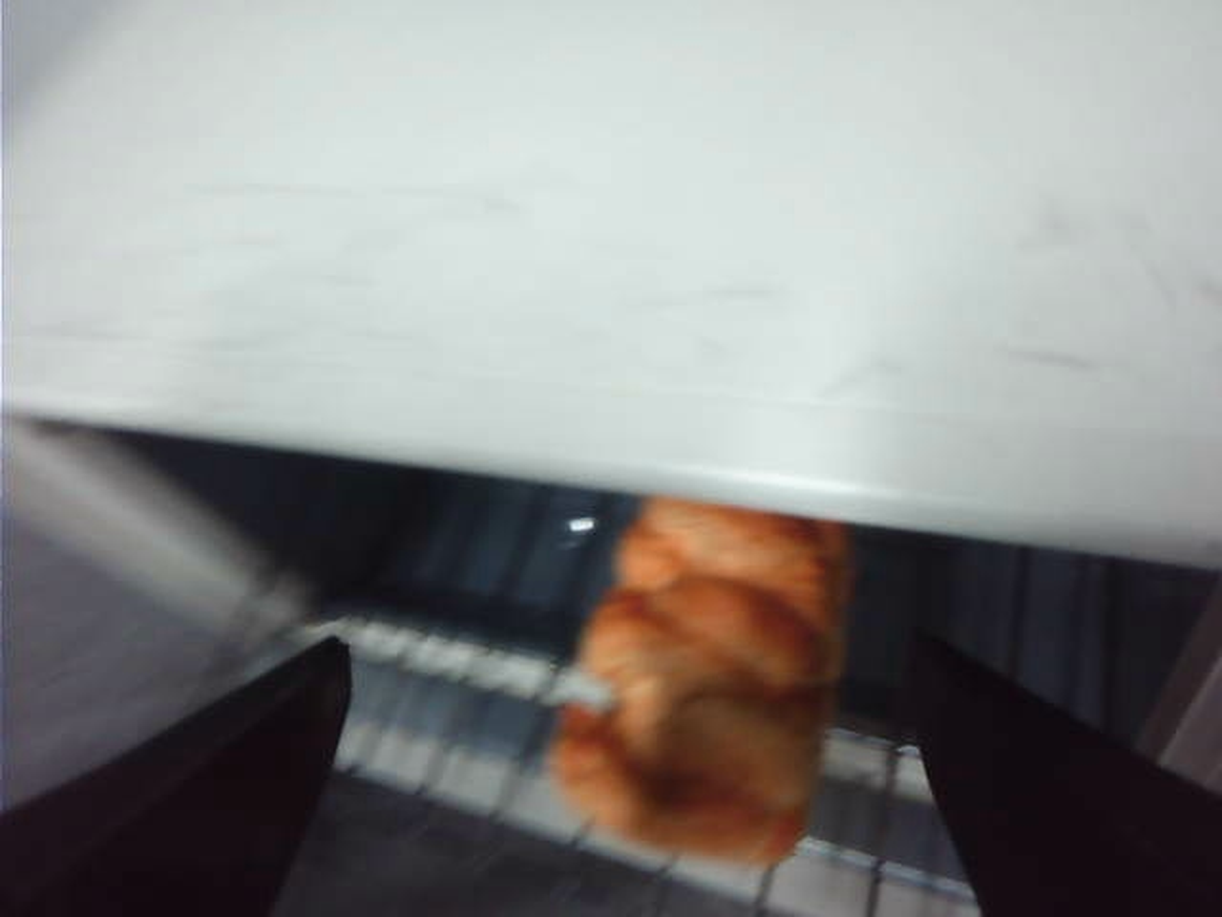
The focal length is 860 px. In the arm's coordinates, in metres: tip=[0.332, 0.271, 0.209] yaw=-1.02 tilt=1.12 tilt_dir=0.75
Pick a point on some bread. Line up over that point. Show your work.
Bread: at (709, 671)
Going straight down, the gripper lands at: (746, 804)
Offset right in the picture ≈ -0.003 m
Offset up in the picture ≈ 0.023 m
Picture right, in the arm's axes = (cos(yaw), sin(yaw)) = (cos(-1.02), sin(-1.02)) = (0.523, -0.852)
Picture up, in the arm's axes = (-sin(yaw), cos(yaw)) = (0.852, 0.523)
Move = offset right · picture right + offset up · picture up = -0.003 · (0.523, -0.852) + 0.023 · (0.852, 0.523) = (0.018, 0.015) m
New position = tip + move = (0.332, 0.271) + (0.018, 0.015) = (0.350, 0.286) m
Distance to move = √(0.018² + 0.015²) = 0.023 m
Already lined up (within 0.02 m)? 0.023 ≥ 0.02, so no
